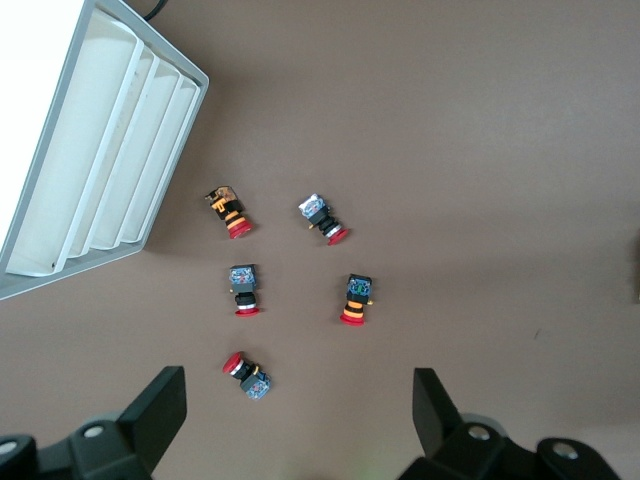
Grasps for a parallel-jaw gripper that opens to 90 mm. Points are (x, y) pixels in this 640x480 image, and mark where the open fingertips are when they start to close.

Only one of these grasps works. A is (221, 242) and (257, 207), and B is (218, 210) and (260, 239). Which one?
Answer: A

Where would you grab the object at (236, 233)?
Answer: [[218, 219], [246, 201]]

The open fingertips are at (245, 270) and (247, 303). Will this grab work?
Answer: No

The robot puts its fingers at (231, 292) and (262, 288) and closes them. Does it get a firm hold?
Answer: Yes

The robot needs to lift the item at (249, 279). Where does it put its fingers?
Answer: [[229, 290], [263, 287]]

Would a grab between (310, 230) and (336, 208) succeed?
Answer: Yes

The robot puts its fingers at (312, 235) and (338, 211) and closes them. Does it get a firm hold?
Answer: Yes

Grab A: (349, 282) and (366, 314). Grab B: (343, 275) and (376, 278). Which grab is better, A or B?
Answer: B

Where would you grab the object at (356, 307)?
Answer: [[339, 295], [376, 302]]

